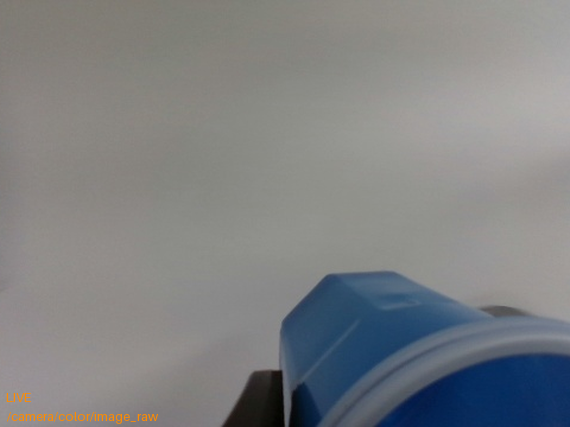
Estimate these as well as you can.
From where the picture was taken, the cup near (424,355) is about 176 mm away.
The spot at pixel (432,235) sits 298 mm from the camera.
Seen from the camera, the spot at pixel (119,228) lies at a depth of 263 mm.
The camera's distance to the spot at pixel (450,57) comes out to 303 mm.
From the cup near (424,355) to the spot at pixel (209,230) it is 133 mm.
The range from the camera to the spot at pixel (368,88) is 294 mm.
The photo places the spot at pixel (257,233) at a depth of 278 mm.
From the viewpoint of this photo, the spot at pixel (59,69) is 262 mm away.
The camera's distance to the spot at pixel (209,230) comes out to 273 mm.
